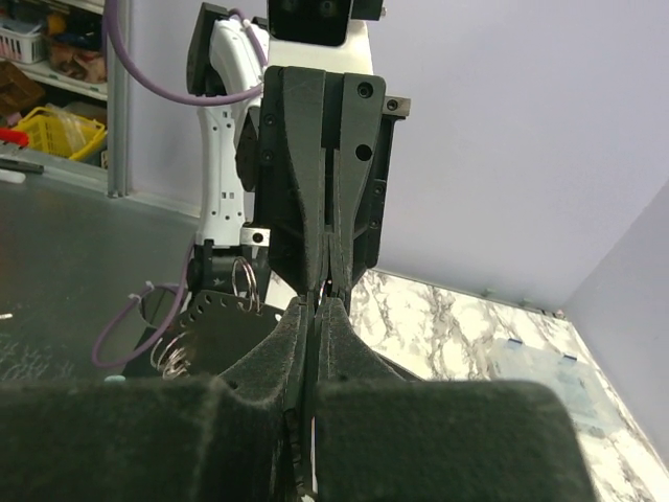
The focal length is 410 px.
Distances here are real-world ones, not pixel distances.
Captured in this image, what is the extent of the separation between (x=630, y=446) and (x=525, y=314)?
0.306 m

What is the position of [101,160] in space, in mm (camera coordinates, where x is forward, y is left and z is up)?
(2066, 1200, 476)

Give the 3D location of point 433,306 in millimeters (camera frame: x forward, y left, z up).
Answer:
(833, -194, -107)

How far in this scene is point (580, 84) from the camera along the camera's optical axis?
2.320 feet

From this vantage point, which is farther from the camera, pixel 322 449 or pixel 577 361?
pixel 577 361

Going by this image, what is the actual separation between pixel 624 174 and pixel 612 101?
159 mm

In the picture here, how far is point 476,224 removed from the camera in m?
0.871

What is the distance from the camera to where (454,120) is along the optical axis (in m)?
0.745

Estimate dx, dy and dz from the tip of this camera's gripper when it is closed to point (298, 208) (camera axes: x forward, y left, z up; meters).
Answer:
(0.057, 0.014, 0.042)

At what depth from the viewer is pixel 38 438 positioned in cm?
3.0

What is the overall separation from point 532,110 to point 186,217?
2.251ft

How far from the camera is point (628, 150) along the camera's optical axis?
0.774 m

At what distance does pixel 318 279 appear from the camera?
0.504 ft

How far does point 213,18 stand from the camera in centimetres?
45.7

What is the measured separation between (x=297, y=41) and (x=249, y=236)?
107 mm

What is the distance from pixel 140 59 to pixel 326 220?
681 millimetres

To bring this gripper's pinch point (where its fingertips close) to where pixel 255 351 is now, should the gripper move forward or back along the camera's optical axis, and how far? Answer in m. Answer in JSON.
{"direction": "back", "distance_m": 0.057}

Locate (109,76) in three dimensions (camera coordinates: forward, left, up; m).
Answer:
(0.676, 0.381, 0.296)

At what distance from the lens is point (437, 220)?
0.866m

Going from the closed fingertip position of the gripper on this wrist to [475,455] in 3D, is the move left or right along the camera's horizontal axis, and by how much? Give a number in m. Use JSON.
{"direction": "right", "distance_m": 0.016}

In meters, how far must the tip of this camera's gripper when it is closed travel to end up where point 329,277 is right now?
0.014

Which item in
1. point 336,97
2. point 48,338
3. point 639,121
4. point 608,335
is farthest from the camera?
point 608,335

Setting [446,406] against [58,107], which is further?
[58,107]

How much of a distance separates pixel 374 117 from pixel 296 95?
39mm

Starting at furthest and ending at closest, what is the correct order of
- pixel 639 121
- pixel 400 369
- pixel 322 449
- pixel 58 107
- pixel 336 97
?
pixel 58 107
pixel 639 121
pixel 400 369
pixel 336 97
pixel 322 449

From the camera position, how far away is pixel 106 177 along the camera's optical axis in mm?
822

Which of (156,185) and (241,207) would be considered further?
(156,185)
